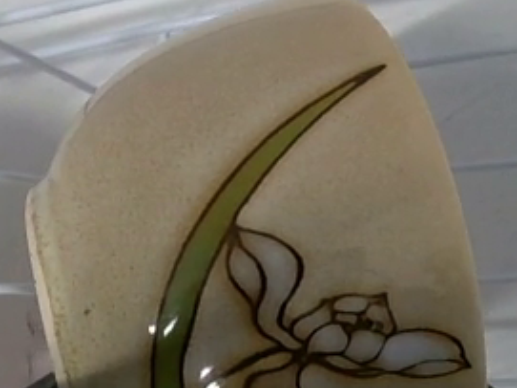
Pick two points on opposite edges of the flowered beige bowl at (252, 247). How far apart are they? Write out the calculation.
Real size ≈ 6.5 cm
Edges: (49, 334), (466, 240)
Size in pixels = sqrt((466 - 49)^2 + (334 - 240)^2) = 427 px
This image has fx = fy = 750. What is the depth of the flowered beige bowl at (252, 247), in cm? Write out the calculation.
Depth = focal length * real size / size in pixels = 750 * 6.5 / 427 = 11.4 cm
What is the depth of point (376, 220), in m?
0.107
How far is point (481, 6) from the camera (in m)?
0.214
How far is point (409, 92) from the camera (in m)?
0.109
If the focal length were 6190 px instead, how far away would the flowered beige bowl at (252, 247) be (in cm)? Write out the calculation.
Depth = focal length * real size / size in pixels = 6190 * 6.5 / 427 = 94.2 cm
